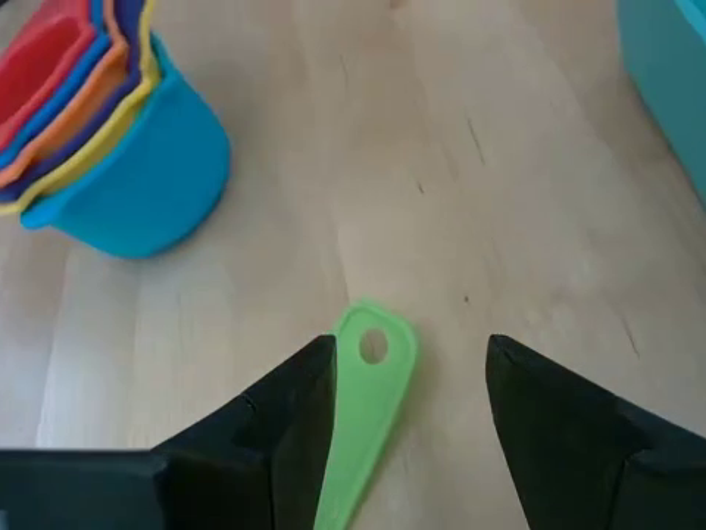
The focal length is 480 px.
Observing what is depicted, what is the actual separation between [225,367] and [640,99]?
17.0cm

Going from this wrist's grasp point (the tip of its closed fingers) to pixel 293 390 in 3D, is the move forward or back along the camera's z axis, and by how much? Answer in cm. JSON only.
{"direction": "back", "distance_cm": 3.3}

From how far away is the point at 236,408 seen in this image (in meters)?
0.070

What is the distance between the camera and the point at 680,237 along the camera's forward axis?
129 millimetres

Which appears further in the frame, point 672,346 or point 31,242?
point 31,242

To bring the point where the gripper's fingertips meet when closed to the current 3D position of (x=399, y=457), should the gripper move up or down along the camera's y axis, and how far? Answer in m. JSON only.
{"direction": "down", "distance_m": 0.034}

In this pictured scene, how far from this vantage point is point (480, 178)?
166 mm

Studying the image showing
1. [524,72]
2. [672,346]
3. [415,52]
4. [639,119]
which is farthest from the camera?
[415,52]

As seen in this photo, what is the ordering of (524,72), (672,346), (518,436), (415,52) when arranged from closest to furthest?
(518,436), (672,346), (524,72), (415,52)

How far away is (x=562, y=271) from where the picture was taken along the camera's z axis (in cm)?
13.8

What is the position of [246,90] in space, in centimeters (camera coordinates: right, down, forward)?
(-5.5, -8.9, 24.6)

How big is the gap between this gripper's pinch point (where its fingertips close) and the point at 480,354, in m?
0.037

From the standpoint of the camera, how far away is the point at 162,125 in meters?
0.181

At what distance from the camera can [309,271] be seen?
7.00 inches

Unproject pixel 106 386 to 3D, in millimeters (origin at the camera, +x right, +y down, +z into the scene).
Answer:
(-100, 49, 194)

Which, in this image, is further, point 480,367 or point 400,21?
point 400,21

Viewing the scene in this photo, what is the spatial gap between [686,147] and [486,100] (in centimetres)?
7.5

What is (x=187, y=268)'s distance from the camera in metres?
0.205

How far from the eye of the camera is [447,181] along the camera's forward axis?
17.1 centimetres

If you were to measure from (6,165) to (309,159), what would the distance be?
0.108 meters

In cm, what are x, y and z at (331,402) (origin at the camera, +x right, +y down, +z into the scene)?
(-0.4, 2.7, 9.3)

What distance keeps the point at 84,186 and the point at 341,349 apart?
0.349 feet

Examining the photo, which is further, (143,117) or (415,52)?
(415,52)

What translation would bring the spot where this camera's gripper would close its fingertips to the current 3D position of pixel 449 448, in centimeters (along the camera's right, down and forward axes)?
(1.3, 3.0, 1.9)

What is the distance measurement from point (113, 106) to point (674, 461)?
183 mm

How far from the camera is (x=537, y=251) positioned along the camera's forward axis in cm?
14.4

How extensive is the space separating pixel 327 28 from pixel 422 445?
205 millimetres
